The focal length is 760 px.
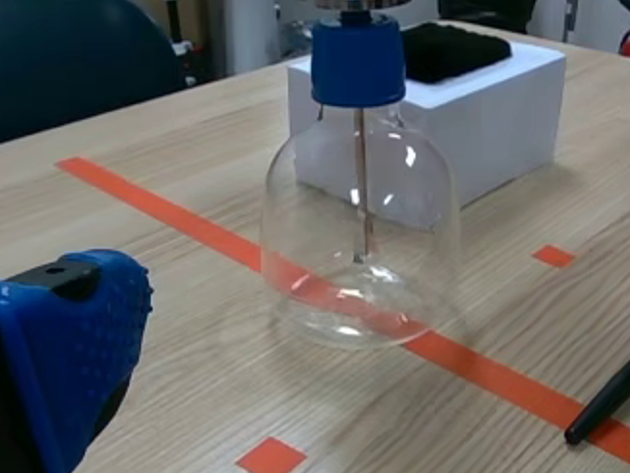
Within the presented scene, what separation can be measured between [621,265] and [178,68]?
49.7 cm

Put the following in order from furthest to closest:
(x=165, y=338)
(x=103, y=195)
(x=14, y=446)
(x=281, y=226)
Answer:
(x=103, y=195) → (x=165, y=338) → (x=281, y=226) → (x=14, y=446)

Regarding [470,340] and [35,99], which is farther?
[35,99]

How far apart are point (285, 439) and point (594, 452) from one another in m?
0.123

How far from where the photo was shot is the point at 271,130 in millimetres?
606

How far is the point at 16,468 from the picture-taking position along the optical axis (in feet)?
0.293

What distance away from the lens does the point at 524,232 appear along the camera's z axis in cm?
45.1

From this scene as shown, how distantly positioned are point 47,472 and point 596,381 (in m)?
0.284

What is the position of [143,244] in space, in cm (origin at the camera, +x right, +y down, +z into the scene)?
(-9.7, 0.5, 44.7)

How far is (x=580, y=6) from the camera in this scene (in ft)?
8.748

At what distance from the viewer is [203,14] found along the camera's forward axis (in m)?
2.453

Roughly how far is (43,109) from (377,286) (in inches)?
17.29

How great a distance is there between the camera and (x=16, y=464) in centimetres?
8.9

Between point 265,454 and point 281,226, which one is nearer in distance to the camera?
point 265,454

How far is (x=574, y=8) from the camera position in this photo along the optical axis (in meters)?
2.653

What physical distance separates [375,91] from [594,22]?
2632 mm

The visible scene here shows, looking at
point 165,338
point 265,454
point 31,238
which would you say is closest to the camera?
point 265,454

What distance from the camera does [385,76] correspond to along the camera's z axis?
0.315 m

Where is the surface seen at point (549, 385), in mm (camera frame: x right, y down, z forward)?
(104, 66, 326)

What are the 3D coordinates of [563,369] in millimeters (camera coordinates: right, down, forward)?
(113, 61, 336)

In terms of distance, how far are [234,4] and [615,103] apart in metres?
1.879

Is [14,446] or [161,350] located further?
[161,350]

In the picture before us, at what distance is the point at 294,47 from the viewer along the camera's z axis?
2.616 m
